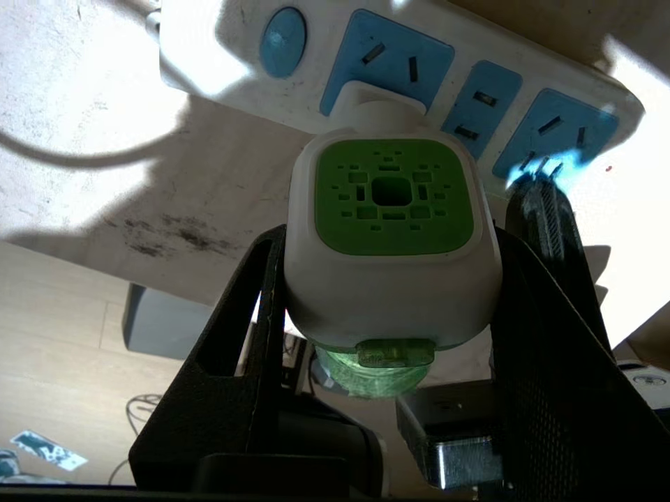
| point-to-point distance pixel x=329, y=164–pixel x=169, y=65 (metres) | 0.10 |
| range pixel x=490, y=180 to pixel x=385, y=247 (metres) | 0.12 |
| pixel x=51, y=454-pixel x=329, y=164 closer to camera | pixel x=329, y=164 |
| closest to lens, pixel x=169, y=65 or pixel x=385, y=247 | pixel x=385, y=247 |
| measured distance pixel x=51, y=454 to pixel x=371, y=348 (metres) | 1.94 |
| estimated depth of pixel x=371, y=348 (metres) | 0.11 |
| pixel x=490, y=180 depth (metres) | 0.20 |
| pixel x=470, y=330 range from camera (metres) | 0.11 |
